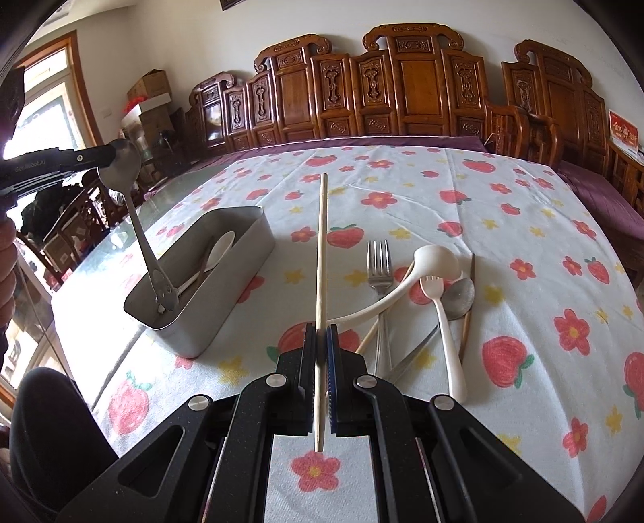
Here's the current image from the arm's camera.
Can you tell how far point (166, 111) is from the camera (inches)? 56.4 in from the camera.
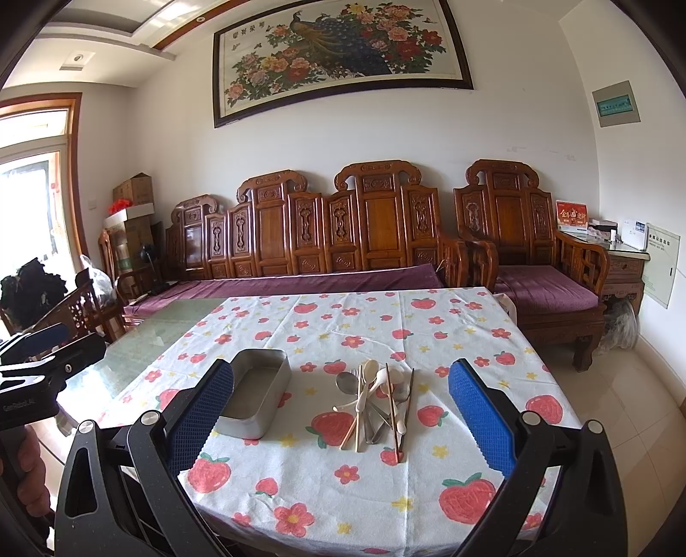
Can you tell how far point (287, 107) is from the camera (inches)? 56.2 in from the camera.
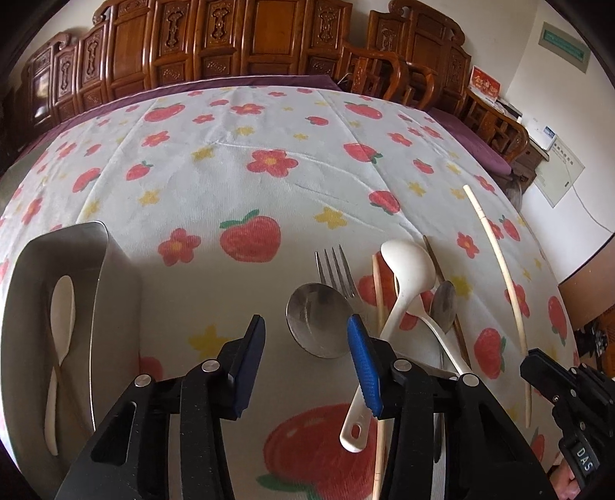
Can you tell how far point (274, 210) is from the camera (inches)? 8.0 in from the camera.
